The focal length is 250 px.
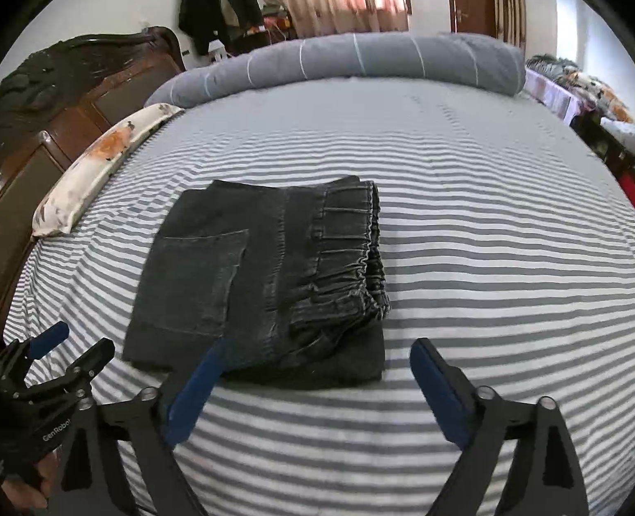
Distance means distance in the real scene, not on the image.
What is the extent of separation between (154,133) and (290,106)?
0.559 metres

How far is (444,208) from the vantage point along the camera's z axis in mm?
275

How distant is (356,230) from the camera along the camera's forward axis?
0.222m

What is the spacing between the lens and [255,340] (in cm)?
20.1

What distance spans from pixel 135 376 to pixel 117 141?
2.482ft

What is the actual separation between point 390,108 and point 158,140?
0.698m

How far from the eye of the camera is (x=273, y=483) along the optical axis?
0.135 meters

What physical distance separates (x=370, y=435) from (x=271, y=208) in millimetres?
242

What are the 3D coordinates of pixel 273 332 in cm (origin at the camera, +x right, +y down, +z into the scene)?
(-3.7, 6.3, 20.3)

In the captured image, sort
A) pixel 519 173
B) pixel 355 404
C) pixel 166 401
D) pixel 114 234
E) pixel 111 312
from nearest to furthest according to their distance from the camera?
pixel 166 401, pixel 355 404, pixel 111 312, pixel 519 173, pixel 114 234

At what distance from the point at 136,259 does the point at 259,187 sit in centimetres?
21.7

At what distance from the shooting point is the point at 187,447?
0.155m

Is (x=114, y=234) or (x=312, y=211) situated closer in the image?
(x=312, y=211)

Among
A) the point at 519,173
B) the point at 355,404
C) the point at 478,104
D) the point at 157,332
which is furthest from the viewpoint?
the point at 478,104

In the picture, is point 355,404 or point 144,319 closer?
point 355,404

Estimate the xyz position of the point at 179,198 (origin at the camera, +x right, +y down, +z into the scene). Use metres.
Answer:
(-0.200, -0.089, 0.322)

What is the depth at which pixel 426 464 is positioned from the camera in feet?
0.421

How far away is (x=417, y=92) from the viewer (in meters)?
0.542

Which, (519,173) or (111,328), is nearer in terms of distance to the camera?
(111,328)

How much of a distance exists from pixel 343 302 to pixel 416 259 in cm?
9.6

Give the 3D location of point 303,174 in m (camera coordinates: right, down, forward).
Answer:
(-0.021, -0.121, 0.351)

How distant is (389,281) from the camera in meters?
0.227

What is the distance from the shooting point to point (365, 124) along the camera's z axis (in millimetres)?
429
